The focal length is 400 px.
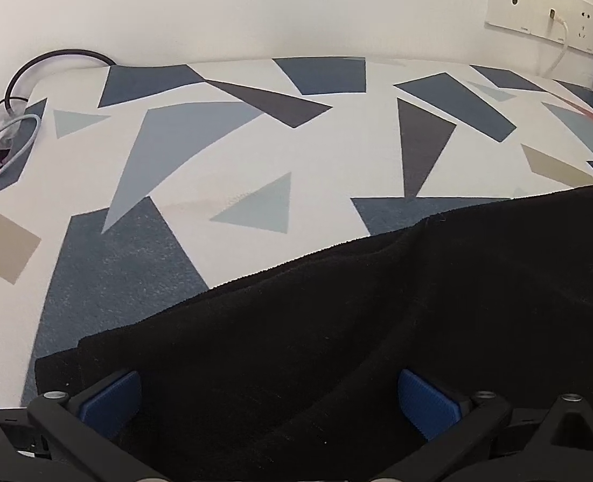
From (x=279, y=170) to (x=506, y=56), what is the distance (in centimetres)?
44.7

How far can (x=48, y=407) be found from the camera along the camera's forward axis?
0.077 meters

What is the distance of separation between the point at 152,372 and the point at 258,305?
4.9cm

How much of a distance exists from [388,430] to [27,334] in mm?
174

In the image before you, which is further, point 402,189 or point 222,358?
point 402,189

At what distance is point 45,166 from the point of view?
0.896ft

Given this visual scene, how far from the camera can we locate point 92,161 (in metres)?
0.274

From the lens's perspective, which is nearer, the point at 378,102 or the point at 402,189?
the point at 402,189

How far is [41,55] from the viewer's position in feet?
1.157

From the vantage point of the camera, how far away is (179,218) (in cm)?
22.5

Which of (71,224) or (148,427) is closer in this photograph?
(148,427)

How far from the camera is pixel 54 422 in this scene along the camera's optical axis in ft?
0.234

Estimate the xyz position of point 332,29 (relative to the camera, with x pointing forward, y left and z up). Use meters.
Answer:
(0.429, -0.045, 0.250)

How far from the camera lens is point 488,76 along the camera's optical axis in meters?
0.446

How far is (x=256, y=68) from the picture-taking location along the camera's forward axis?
1.296 ft

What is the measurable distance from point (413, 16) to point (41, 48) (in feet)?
1.458

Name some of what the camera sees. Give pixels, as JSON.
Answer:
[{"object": "black garment", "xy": [427, 308]}]

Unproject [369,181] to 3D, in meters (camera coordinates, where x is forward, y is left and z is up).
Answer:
(0.254, -0.047, 0.038)
